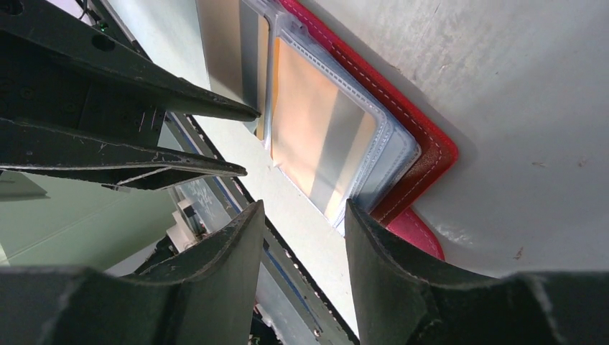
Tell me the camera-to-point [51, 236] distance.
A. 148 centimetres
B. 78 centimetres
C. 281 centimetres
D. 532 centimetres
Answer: A
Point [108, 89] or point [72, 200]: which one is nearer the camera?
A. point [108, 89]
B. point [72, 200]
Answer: A
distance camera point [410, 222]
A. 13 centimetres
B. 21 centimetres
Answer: A
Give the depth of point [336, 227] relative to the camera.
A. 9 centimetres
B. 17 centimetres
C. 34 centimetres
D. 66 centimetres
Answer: B
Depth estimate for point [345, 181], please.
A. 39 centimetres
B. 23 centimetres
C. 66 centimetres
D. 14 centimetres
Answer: D
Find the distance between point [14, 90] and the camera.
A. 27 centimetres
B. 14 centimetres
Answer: B
